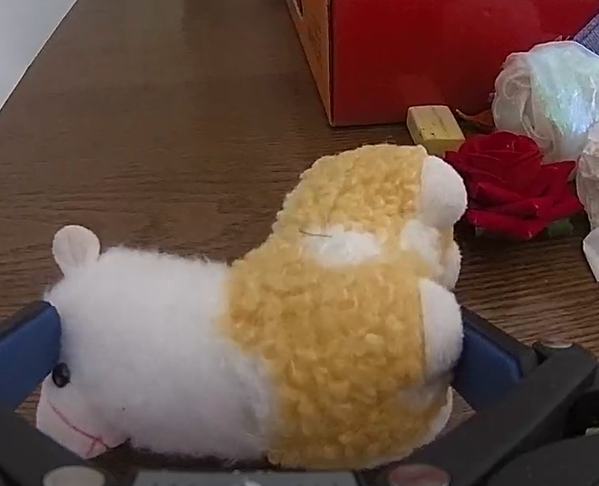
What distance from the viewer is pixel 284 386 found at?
0.389ft

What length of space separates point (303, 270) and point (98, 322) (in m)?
0.049

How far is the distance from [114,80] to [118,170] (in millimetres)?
101

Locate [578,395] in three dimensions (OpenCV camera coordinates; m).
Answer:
(0.046, 0.026, 0.087)

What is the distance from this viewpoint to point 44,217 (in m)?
0.241

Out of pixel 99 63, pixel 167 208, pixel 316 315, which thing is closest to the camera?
pixel 316 315

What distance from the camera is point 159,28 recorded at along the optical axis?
0.409 meters

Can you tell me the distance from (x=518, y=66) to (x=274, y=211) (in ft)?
0.391

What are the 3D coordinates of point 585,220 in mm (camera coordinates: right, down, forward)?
(125, -6, 235)

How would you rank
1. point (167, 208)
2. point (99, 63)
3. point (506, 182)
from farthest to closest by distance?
point (99, 63)
point (167, 208)
point (506, 182)

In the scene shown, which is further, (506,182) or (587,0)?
(587,0)

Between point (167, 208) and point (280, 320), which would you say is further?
point (167, 208)

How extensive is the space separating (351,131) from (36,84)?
207mm

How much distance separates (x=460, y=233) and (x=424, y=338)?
0.124 m

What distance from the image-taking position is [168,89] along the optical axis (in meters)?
0.329

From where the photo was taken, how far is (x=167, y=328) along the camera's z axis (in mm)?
128

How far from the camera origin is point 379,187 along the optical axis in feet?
0.476

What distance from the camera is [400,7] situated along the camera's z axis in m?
0.247

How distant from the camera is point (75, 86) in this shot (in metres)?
0.336

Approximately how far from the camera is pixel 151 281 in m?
0.137

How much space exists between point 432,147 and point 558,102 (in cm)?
6.6

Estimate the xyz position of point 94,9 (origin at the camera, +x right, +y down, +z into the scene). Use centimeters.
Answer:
(-17.4, -19.6, 45.1)
